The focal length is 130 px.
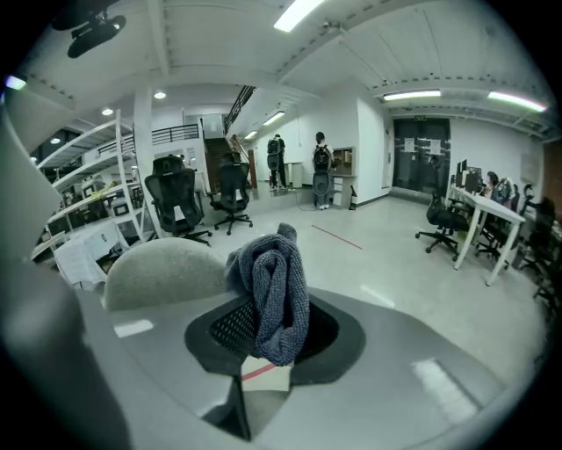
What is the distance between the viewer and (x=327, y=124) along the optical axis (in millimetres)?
2638

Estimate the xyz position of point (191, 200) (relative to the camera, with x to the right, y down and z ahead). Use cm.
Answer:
(-98.9, -23.9, 135.8)

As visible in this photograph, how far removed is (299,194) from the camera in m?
3.069

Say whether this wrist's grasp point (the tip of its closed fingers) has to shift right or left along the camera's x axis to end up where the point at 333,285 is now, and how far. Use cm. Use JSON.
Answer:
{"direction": "right", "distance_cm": 45.1}

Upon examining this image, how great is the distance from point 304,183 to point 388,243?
2906 mm

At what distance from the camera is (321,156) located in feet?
7.778

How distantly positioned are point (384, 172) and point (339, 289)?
150.06 inches

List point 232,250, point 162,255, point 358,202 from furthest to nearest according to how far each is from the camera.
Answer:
point 358,202, point 232,250, point 162,255

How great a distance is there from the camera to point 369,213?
2.376m

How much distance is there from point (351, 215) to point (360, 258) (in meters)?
1.290

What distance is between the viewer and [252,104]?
10.377 feet

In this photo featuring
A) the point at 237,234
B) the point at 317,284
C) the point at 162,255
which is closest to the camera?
the point at 162,255

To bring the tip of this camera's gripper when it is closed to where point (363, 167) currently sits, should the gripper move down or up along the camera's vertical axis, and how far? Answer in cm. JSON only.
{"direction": "up", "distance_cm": 120.6}

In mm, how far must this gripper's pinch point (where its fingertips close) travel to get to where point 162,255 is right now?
172

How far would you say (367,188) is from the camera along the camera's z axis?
8.963ft

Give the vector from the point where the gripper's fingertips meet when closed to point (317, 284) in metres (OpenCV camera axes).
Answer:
(0.325, 0.462, 0.910)

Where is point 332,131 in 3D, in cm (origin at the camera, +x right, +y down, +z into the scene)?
(122.2, -206.0, 258.4)

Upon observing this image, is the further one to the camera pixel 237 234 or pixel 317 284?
pixel 237 234

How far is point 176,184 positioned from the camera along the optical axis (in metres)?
1.139

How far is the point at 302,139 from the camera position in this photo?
136.55 inches

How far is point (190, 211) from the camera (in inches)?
53.92

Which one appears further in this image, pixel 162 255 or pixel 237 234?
pixel 237 234

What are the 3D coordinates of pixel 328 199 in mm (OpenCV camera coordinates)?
(1064, -464, 2715)

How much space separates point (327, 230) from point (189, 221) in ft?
5.862

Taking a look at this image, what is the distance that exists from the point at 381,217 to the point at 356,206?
1.974 ft

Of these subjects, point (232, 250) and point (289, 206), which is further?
point (289, 206)

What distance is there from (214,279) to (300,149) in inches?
165.30
